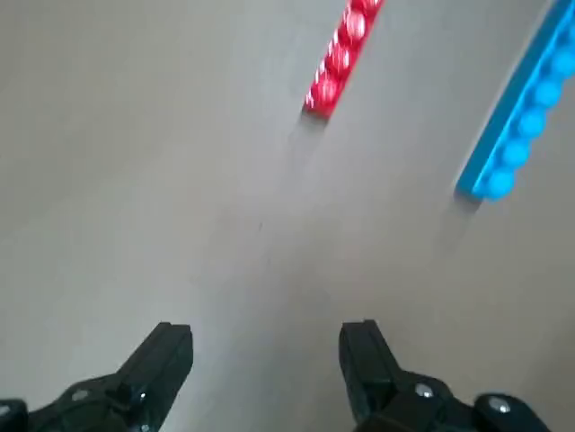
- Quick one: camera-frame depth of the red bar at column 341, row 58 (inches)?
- 12.8 inches.
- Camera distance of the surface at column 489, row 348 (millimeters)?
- 419 millimeters.
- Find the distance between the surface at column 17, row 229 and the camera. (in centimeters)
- 38.4 centimeters.
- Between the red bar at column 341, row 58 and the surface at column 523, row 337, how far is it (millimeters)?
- 388 millimeters.
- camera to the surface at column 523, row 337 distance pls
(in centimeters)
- 41.8 centimeters.
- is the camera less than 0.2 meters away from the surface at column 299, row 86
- No.
